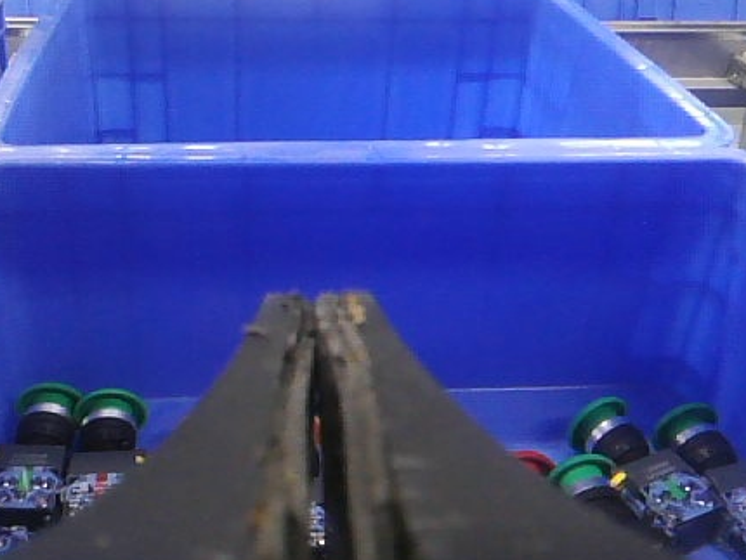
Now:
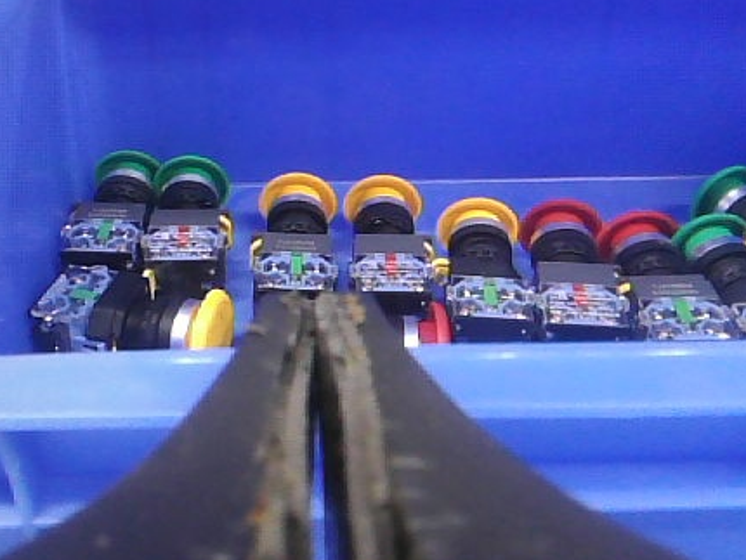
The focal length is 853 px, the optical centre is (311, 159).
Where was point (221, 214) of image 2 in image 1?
[137, 454]
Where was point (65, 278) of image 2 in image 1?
out of view
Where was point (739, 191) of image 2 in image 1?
[609, 423]
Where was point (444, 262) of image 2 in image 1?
hidden
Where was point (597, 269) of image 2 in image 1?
hidden
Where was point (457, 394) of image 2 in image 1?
out of view
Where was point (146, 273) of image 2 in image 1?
hidden
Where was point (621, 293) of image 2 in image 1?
hidden
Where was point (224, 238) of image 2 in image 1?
hidden
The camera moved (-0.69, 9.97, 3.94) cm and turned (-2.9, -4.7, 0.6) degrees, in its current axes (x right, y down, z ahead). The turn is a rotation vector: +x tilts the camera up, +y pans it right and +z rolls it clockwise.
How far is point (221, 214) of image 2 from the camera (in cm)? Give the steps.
In image 1: (137, 454)
Lens distortion: small
Without the rotation = (137, 454) rotated by (2.9, 4.7, -0.6) degrees = (214, 404)
Parallax in y = 404 − 214 = 190 px
Pixels from centre = 404 − 159 = 245 px
Depth = (focal length × move down − pixels from centre × move ahead) ÷ parallax = (853 × 9.97 − 245 × 3.94) ÷ 190 = (8504.41 − 965.3) ÷ 190 = 7539.11 ÷ 190 = 39.7 cm
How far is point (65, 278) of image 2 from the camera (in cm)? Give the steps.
In image 1: out of view, so can't triangulate
Depth by eye ≈ 36.1 cm
